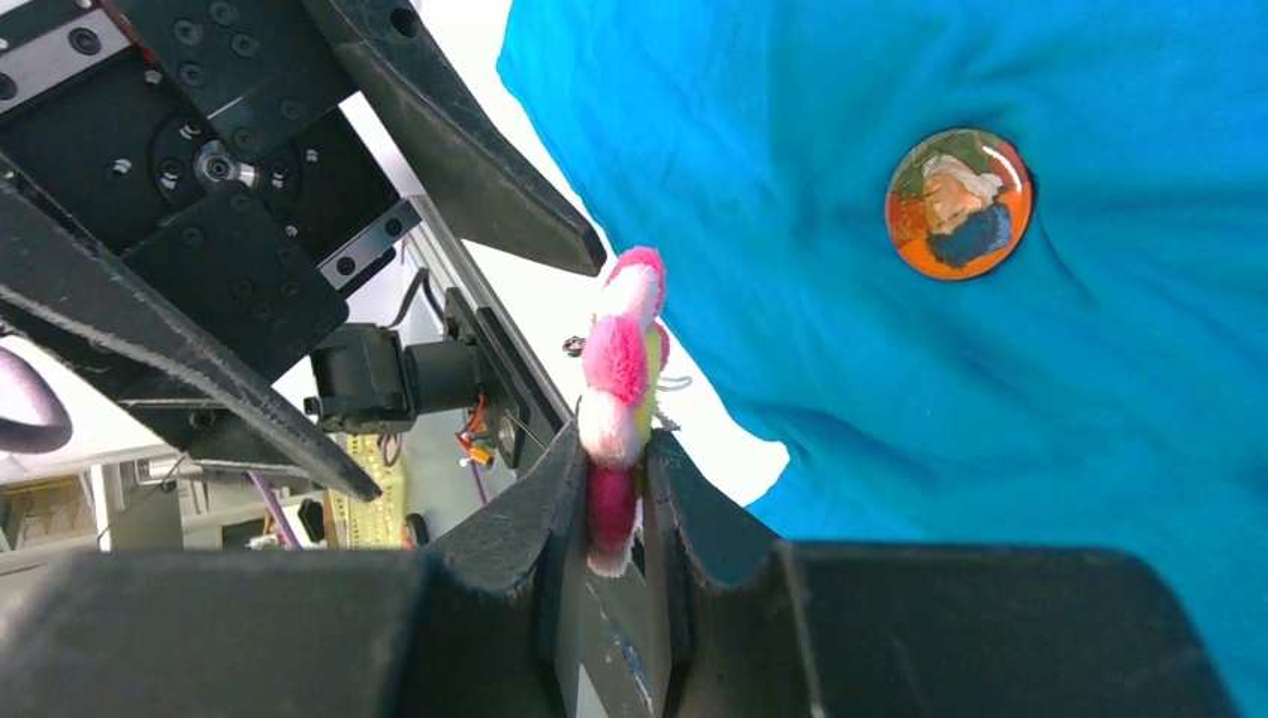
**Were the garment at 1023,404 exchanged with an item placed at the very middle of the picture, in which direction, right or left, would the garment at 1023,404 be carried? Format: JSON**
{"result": "left"}

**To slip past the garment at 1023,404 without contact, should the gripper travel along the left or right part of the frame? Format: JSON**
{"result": "left"}

